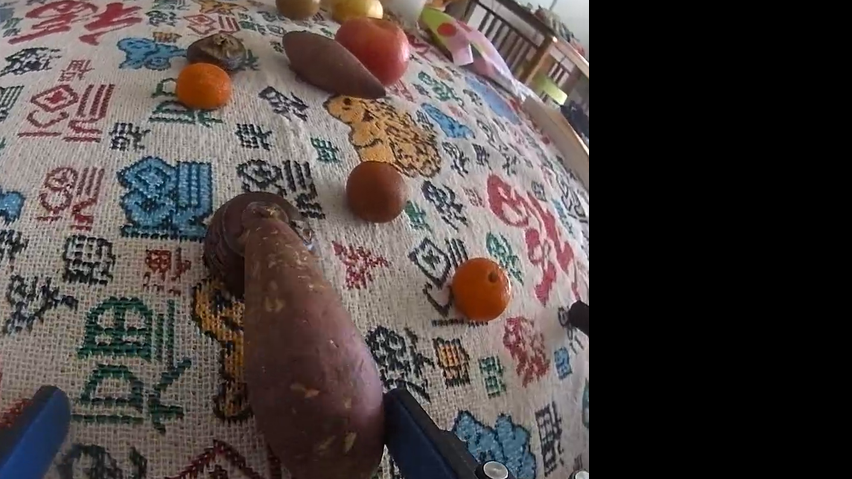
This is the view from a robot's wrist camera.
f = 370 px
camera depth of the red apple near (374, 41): 11 inches
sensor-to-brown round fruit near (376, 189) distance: 7 inches
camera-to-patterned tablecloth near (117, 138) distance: 7 inches
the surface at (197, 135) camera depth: 8 inches
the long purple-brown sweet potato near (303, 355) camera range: 4 inches
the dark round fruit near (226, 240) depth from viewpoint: 5 inches
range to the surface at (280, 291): 4 inches
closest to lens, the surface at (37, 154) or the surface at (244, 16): the surface at (37, 154)
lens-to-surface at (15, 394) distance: 4 inches
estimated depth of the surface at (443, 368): 6 inches
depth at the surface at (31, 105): 7 inches
